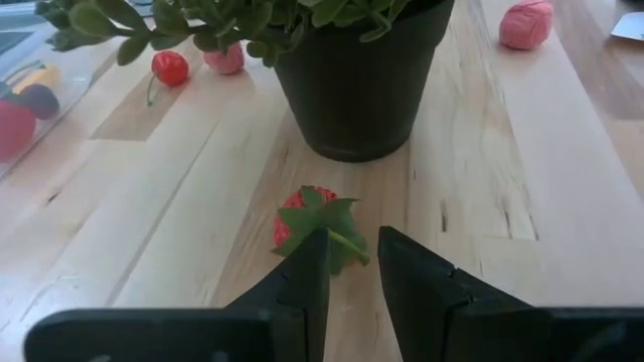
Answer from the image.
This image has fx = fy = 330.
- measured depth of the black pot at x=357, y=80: 124 mm
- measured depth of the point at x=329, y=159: 178 mm
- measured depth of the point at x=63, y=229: 170 mm
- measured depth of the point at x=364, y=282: 132 mm
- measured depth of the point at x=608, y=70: 195 mm
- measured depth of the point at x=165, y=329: 36 mm
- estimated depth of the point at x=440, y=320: 62 mm
